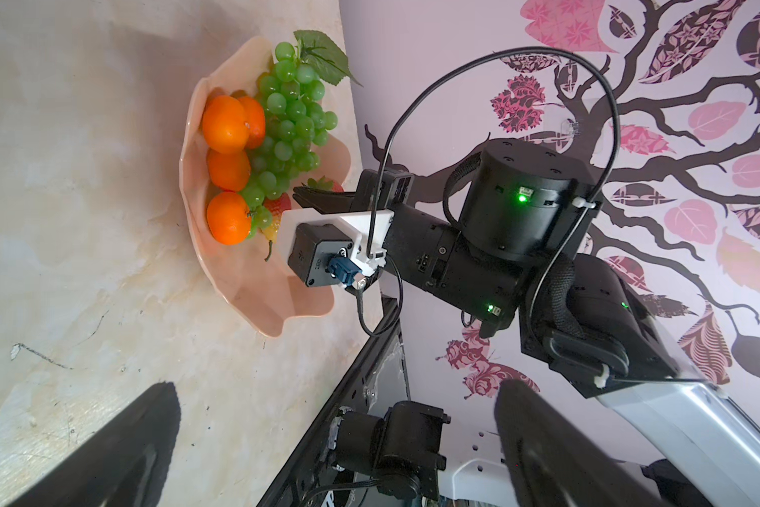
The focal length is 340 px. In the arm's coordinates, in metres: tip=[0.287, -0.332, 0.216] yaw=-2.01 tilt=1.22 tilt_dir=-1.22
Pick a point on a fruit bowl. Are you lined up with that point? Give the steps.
Fruit bowl: pixel (257, 285)
Where the gripper would land, going straight down: (14, 358)
Error right in the image ≈ 0.164 m
Error up in the image ≈ 0.045 m
Image right, in the arm's axes = (cos(yaw), sin(yaw)) = (cos(-2.01), sin(-2.01)) = (-0.425, -0.905)
Image up, in the arm's axes = (-sin(yaw), cos(yaw)) = (0.905, -0.425)
Move = error right × image right + error up × image up = 0.164 × (-0.425, -0.905) + 0.045 × (0.905, -0.425) = (-0.029, -0.168) m
Goal = tip + move = (0.287, -0.332) + (-0.029, -0.168) = (0.258, -0.500) m
Length of the move = √((-0.029)² + (-0.168)²) = 0.170 m
Lined up (within 0.02 m)? 0.170 ≥ 0.02, so no
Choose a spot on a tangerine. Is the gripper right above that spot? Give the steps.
Tangerine: pixel (223, 119)
Where the gripper would land, going straight down: (14, 358)
Error right in the image ≈ 0.073 m
Error up in the image ≈ 0.155 m
Image right, in the arm's axes = (cos(yaw), sin(yaw)) = (cos(-2.01), sin(-2.01)) = (-0.425, -0.905)
Image up, in the arm's axes = (-sin(yaw), cos(yaw)) = (0.905, -0.425)
Move = error right × image right + error up × image up = 0.073 × (-0.425, -0.905) + 0.155 × (0.905, -0.425) = (0.109, -0.132) m
Goal = tip + move = (0.287, -0.332) + (0.109, -0.132) = (0.396, -0.464) m
Length of the move = √(0.109² + (-0.132)²) = 0.171 m
Lined up (within 0.02 m)? 0.171 ≥ 0.02, so no
